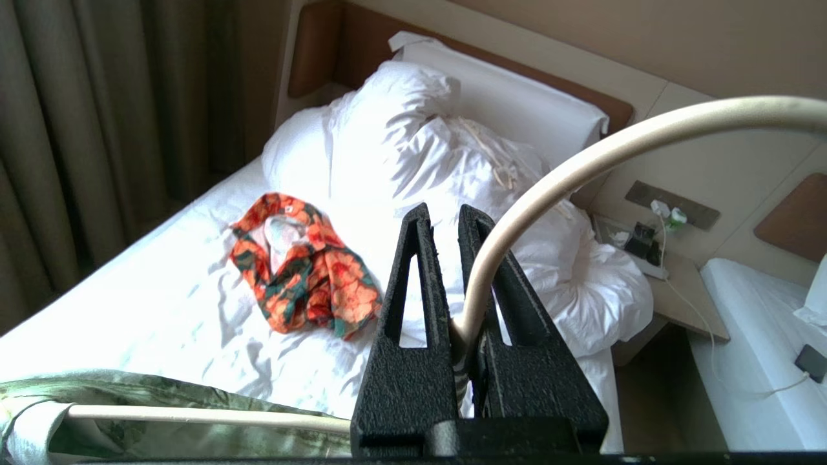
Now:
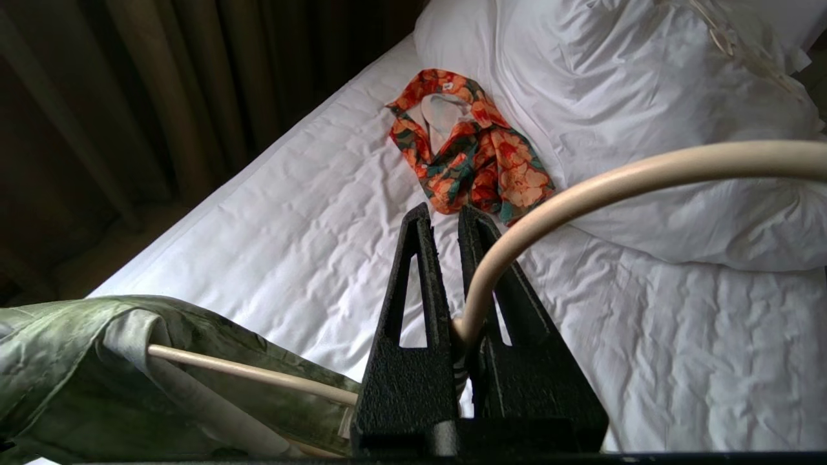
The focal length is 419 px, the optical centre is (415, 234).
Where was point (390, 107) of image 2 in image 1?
[233, 228]
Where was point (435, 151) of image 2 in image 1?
[274, 271]
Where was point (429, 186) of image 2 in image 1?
[267, 307]
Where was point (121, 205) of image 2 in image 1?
out of view
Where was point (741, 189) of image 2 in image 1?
hidden
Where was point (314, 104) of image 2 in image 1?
[167, 214]
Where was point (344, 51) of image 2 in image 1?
[202, 162]
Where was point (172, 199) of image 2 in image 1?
out of view
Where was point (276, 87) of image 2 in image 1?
[121, 199]
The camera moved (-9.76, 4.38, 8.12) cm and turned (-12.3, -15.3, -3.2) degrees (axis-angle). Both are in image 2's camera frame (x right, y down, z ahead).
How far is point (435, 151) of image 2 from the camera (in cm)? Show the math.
Match in image 1: (274, 271)
Lens distortion: small
Corrected for the turn = (274, 271) rotated by (12.3, 15.3, 3.2) degrees = (391, 176)
Disparity in x = 391 - 435 = -44 px
Pixels from centre = 391 - 415 = -24 px
Depth = (focal length * move right - pixels from centre * move ahead) / disparity = (419 * (-9.76) - (-24) * 8.12) / (-44) = (-4089.44 - (-194.88)) / (-44) = -3894.56 / (-44) = 88.5 cm
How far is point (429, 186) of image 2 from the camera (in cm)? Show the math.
Match in image 1: (267, 307)
Lens distortion: small
Corrected for the turn = (267, 307) rotated by (12.3, 15.3, 3.2) degrees = (385, 210)
Disparity in x = 385 - 429 = -44 px
Pixels from centre = 385 - 415 = -30 px
Depth = (focal length * move right - pixels from centre * move ahead) / disparity = (419 * (-9.76) - (-30) * 8.12) / (-44) = (-4089.44 - (-243.6)) / (-44) = -3845.84 / (-44) = 87.4 cm
